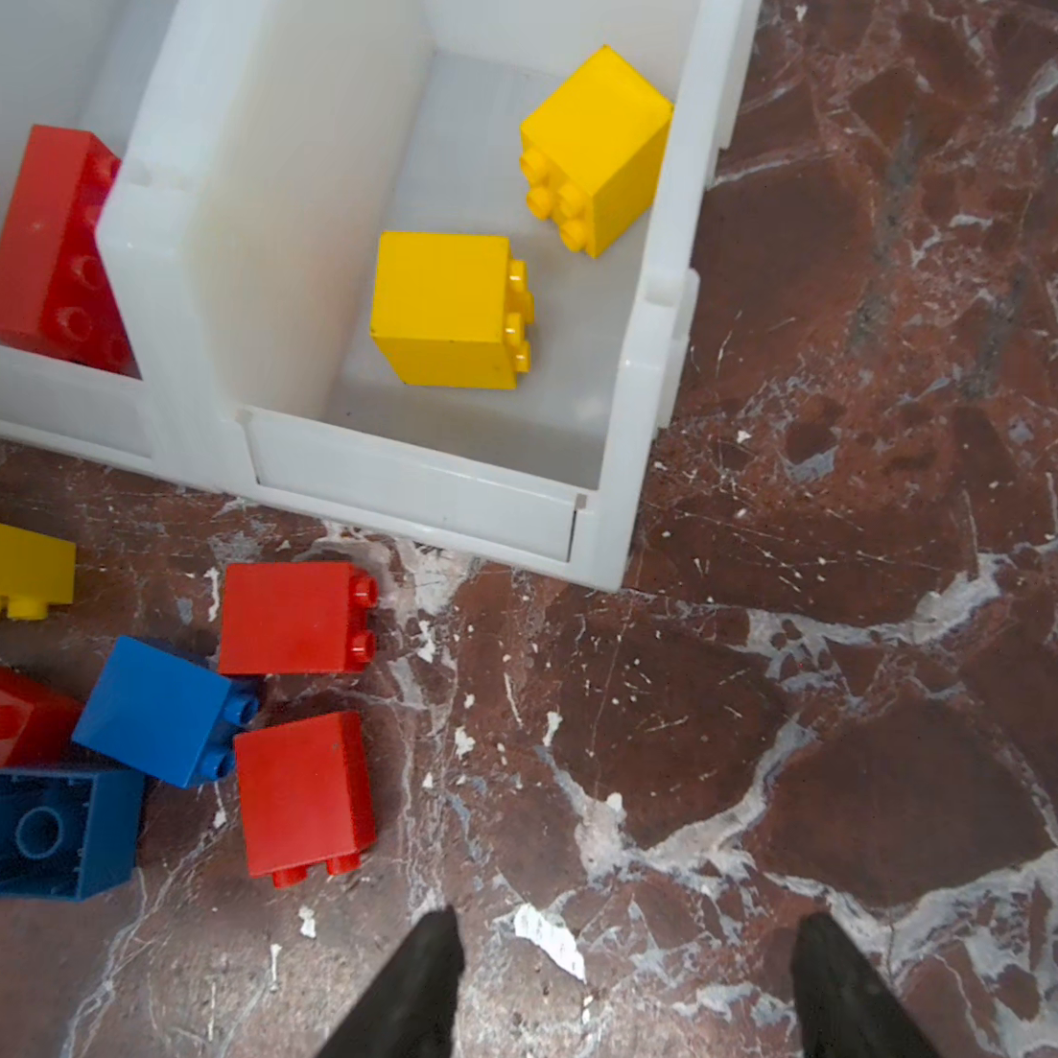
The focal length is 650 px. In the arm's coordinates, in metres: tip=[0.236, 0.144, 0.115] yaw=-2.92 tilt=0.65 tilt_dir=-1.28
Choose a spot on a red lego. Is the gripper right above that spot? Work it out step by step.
Red lego: at (306, 801)
Going straight down, the gripper lands at: (629, 812)
Offset right in the picture ≈ -0.093 m
Offset up in the picture ≈ 0.006 m
Picture right, in the arm's axes = (cos(yaw), sin(yaw)) = (cos(-2.92), sin(-2.92)) = (-0.976, -0.220)
Picture up, in the arm's axes = (-sin(yaw), cos(yaw)) = (0.220, -0.976)
Move = offset right · picture right + offset up · picture up = -0.093 · (-0.976, -0.220) + 0.006 · (0.220, -0.976) = (0.092, 0.015) m
Goal = tip + move = (0.236, 0.144) + (0.092, 0.015) = (0.328, 0.159) m
Distance to move = √(0.092² + 0.015²) = 0.093 m
Lined up (within 0.02 m)? 0.093 ≥ 0.02, so no
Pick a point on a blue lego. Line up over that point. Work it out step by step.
Blue lego: at (165, 717)
Going straight down, the gripper lands at: (629, 812)
Offset right in the picture ≈ -0.137 m
Offset up in the picture ≈ 0.028 m
Picture right, in the arm's axes = (cos(yaw), sin(yaw)) = (cos(-2.92), sin(-2.92)) = (-0.976, -0.220)
Picture up, in the arm's axes = (-sin(yaw), cos(yaw)) = (0.220, -0.976)
Move = offset right · picture right + offset up · picture up = -0.137 · (-0.976, -0.220) + 0.028 · (0.220, -0.976) = (0.140, 0.003) m
Goal = tip + move = (0.236, 0.144) + (0.140, 0.003) = (0.376, 0.147) m
Distance to move = √(0.140² + 0.003²) = 0.140 m
Lined up to begin with (within 0.02 m)? 0.140 ≥ 0.02, so no
